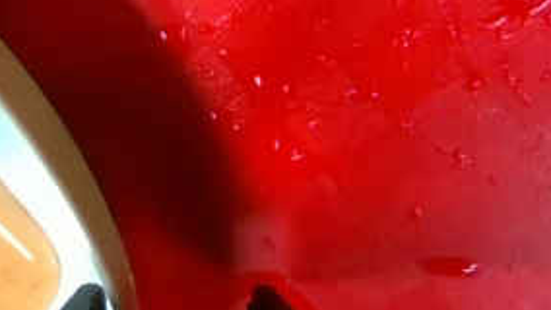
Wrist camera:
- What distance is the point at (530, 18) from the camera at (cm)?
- approximately 8.4 cm
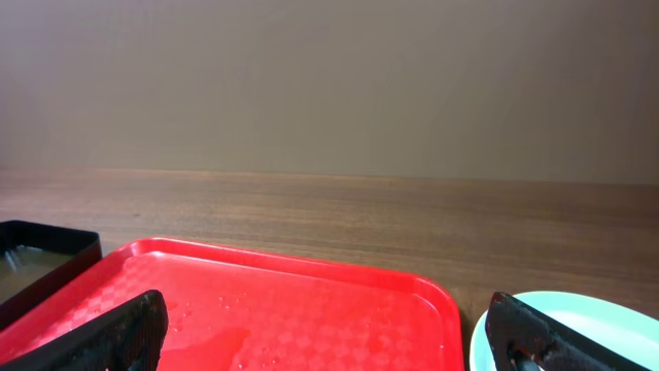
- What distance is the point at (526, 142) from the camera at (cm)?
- approximately 55.7 cm
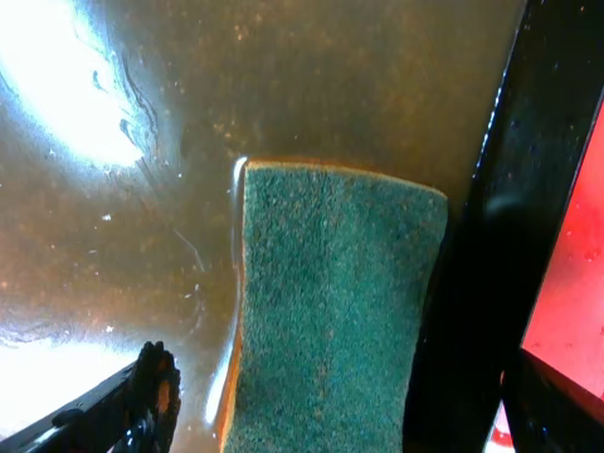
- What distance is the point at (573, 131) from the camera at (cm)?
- approximately 9.3 cm
